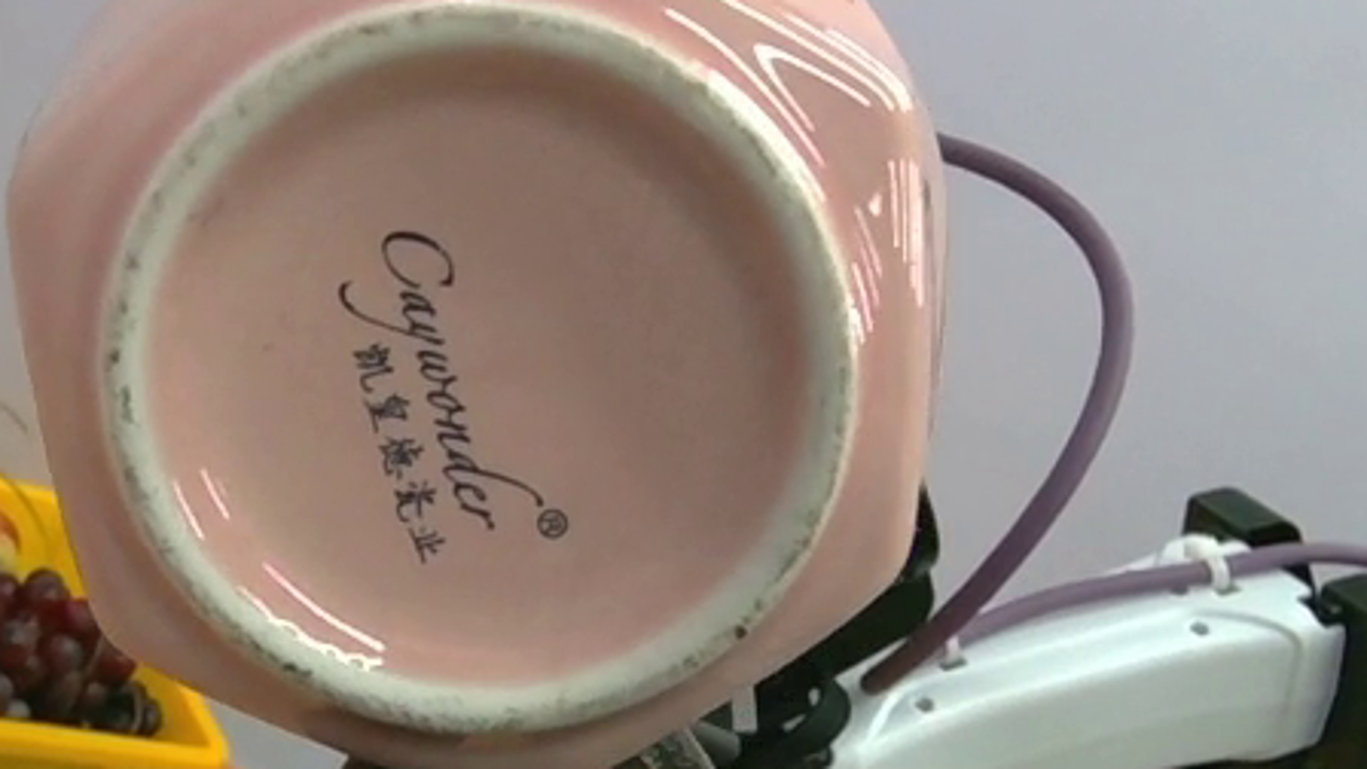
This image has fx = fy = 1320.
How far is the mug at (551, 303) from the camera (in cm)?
9.0
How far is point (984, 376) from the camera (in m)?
0.745
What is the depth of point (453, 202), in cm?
8.6
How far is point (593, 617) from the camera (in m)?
0.092
